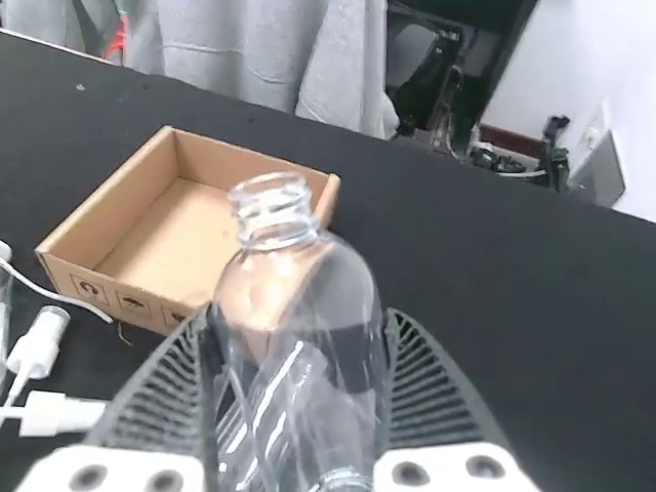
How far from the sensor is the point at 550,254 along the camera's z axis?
412 millimetres

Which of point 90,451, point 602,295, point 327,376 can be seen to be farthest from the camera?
point 602,295

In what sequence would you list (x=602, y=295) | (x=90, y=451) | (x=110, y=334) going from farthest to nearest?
1. (x=602, y=295)
2. (x=110, y=334)
3. (x=90, y=451)

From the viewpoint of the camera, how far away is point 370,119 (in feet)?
2.29

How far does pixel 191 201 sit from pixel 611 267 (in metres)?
0.38

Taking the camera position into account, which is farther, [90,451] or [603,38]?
[603,38]

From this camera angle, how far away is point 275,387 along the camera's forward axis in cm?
11.6

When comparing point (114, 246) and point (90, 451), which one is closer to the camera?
point (90, 451)

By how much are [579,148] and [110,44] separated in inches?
56.87

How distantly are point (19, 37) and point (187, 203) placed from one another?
367 mm

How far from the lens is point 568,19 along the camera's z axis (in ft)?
5.12

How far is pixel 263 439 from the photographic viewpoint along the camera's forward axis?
12.0 cm

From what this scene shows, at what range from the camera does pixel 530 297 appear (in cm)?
37.7

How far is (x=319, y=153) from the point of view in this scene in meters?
0.47

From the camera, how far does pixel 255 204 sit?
114 mm

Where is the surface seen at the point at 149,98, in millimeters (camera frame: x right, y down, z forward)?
(-189, -155, 507)

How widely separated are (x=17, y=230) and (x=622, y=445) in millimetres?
464

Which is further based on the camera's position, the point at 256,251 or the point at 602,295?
the point at 602,295

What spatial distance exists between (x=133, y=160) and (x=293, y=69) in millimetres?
379

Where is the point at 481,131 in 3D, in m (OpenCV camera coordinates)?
(0.658, -0.453, 1.926)

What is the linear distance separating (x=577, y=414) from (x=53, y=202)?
43.2 cm

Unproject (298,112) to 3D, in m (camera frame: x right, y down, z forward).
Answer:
(-0.035, -0.190, 0.686)

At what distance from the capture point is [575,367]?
0.34 m
